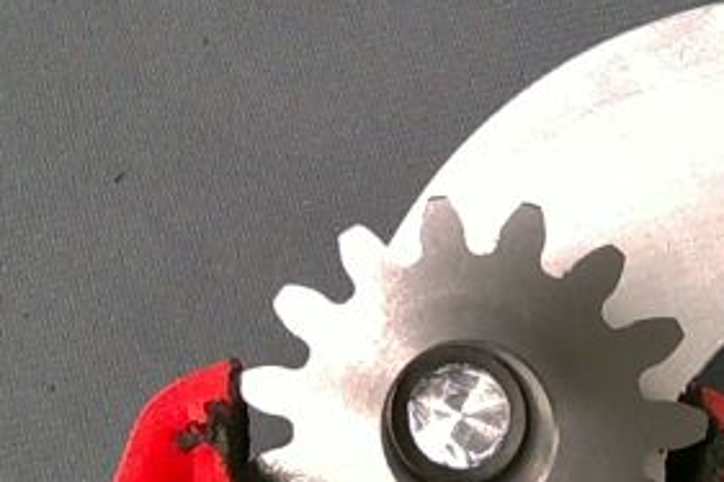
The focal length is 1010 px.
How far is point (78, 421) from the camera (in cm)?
13.5
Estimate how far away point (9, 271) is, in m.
0.14
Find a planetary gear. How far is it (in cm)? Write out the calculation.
Pixel: (472, 434)
Opposite edges: (267, 475), (662, 401)
Apparent size = √((662 - 267)² + (475 - 401)²) = 402 px
Actual size ≈ 3.4 cm
Depth = focal length · actual size / apparent size = 1010 · 3.4 / 402 = 8.5 cm
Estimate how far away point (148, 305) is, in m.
0.14
